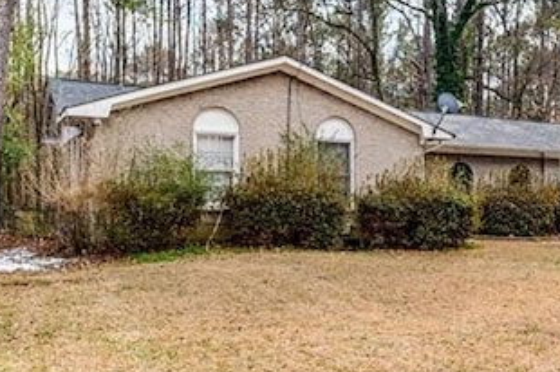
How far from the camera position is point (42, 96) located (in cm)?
2339

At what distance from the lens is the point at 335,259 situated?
12.2 metres

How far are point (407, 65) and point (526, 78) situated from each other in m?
5.09

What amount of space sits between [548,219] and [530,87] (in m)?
13.8

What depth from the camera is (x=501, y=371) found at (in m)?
5.42

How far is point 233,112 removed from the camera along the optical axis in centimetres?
1462

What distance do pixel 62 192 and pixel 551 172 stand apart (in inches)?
570

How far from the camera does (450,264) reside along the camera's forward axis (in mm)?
11852

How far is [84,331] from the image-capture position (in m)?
6.80

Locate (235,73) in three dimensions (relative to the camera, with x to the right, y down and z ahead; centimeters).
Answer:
(-87, -228, 1435)

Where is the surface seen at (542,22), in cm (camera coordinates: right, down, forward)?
(1021, -635, 2651)

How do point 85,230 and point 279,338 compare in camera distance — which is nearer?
point 279,338

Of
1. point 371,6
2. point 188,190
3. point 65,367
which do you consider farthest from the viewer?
point 371,6

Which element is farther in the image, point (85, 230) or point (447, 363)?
point (85, 230)

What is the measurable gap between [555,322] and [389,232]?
6895 millimetres

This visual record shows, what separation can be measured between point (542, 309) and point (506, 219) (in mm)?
10007

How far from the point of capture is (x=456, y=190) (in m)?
14.4

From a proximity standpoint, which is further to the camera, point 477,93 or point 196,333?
point 477,93

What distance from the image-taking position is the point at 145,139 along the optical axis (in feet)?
45.2

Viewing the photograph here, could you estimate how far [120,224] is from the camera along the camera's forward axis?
40.8 ft

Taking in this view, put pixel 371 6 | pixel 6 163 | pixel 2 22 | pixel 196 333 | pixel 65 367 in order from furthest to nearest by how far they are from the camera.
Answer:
pixel 371 6 → pixel 6 163 → pixel 2 22 → pixel 196 333 → pixel 65 367

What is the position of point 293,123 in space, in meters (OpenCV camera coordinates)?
(0.30, -1.33, 15.10)

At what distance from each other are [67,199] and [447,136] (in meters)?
8.84
